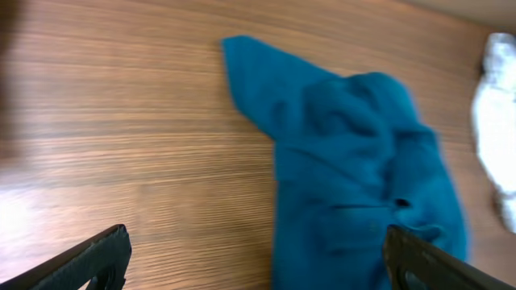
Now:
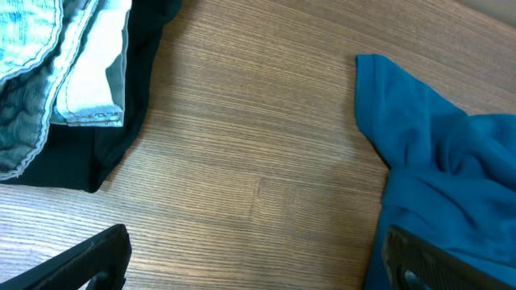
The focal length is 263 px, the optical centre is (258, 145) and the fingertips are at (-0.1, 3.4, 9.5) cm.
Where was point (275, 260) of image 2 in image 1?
[174, 266]
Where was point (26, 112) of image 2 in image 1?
out of view
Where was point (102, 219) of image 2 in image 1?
out of view
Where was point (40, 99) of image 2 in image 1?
out of view
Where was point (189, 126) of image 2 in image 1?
[40, 150]
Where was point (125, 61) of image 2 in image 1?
out of view
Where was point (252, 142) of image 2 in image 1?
[123, 151]
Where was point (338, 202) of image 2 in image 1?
[232, 190]
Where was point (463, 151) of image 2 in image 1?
[326, 112]
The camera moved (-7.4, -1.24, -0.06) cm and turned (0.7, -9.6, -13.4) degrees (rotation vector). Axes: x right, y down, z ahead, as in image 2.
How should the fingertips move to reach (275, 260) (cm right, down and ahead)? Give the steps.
Match in image 1: (174, 266)
Lens distortion: small
With the camera's turn undone = (174, 266) rotated by (-0.7, 9.6, 13.4) degrees = (195, 247)
Disparity in x = 195 - 275 = -80 px
Pixels from centre = 195 - 258 = -63 px
Depth = (focal length * move right - pixels from centre * move ahead) / disparity = (263 * (-7.4) - (-63) * (-0.06)) / (-80) = (-1946.2 - 3.78) / (-80) = -1949.98 / (-80) = 24.4 cm
Right of the camera = (x - centre x) * depth / focal length = (275 - 258) * 24.4 / 263 = 1.6 cm
Down from the camera = (y - centre y) * depth / focal length = (260 - 145) * 24.4 / 263 = 10.7 cm
Offset = (right, down, depth) - fingertips = (1.6, 10.7, 24.4) - (-0.1, 3.4, 9.5) = (1.7, 7.3, 14.9) cm
Is that point where the fingertips would close? no
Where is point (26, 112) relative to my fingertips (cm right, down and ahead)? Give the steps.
Match in image 1: out of view, so can't triangulate
Depth by eye ~ 15.2 cm
Right of the camera ~ -13.6 cm
Down from the camera ~ -2.0 cm
Offset = (right, down, depth) - fingertips = (-13.6, -2.0, 15.2) - (-0.1, 3.4, 9.5) = (-13.5, -5.4, 5.7) cm
Is that point where the fingertips would close? no
